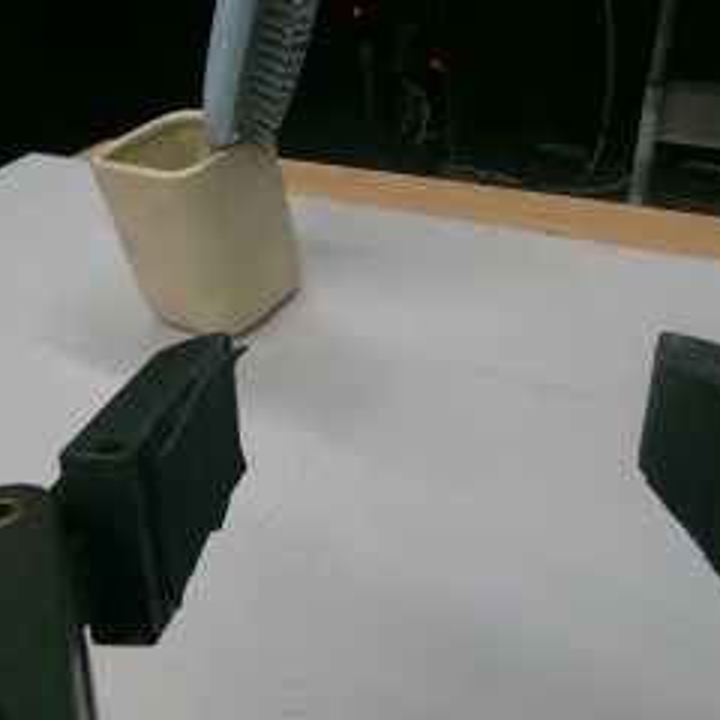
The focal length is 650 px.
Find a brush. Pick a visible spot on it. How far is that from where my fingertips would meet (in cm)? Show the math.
Where the fingertips would meet: pixel (440, 397), depth ≈ 11.2 cm
Brush: pixel (259, 37), depth ≈ 31.1 cm
Ahead = object depth − fingertip depth = 31.1 − 11.2 = 19.9 cm
Right of the fingertips ≈ -7.1 cm
Down from the fingertips ≈ -16.1 cm
Straight-line distance = √(ahead² + right² + down²) = √(19.9² + (-7.1)² + (-16.1)²) = 26.6 cm
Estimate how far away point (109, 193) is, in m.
0.346
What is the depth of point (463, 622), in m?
0.238
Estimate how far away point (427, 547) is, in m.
0.264
